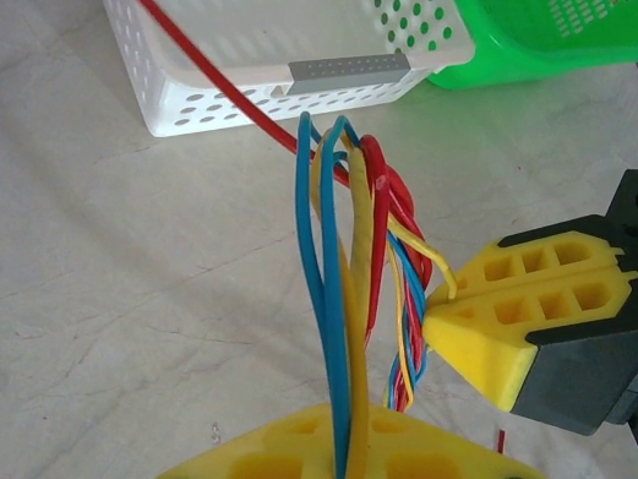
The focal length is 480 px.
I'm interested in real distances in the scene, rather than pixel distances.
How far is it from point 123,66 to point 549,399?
0.931 ft

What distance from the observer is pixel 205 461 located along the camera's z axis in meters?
0.07

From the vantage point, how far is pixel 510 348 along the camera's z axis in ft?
0.45

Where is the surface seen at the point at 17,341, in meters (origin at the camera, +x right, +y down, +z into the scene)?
(-0.144, 0.049, 0.234)

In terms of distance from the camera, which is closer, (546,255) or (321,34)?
(546,255)

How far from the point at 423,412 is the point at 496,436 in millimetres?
67

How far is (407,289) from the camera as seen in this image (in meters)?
0.16

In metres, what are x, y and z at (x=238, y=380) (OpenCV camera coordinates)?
(-0.046, 0.080, 0.273)

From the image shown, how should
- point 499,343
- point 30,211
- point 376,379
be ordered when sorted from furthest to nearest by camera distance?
point 376,379
point 30,211
point 499,343

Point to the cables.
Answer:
[379,245]

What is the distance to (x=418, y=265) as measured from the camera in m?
0.15

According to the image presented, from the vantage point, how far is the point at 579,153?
1.554 feet

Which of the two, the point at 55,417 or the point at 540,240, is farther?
the point at 55,417

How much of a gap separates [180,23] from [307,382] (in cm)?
24.0

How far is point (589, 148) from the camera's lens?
0.48 metres

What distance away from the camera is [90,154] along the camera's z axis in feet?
0.89

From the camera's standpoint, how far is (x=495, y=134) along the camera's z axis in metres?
0.42

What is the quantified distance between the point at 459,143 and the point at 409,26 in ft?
0.34
